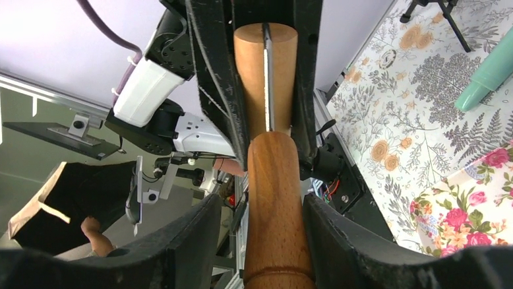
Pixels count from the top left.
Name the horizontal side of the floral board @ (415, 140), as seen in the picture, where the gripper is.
left
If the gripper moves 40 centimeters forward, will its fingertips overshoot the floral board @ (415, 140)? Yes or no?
yes
